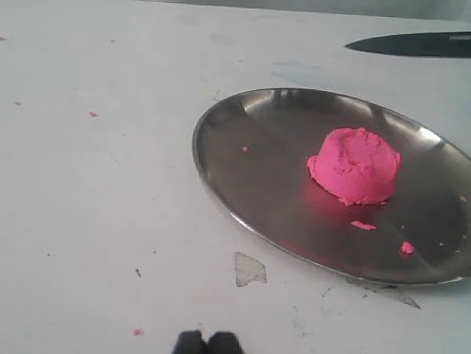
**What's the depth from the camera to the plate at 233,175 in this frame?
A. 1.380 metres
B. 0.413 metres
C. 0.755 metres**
B.

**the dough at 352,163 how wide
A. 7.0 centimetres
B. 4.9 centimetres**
A.

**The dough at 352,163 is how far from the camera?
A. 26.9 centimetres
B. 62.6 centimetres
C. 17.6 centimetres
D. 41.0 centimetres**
D.

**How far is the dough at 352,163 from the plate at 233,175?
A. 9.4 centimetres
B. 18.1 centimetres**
A.

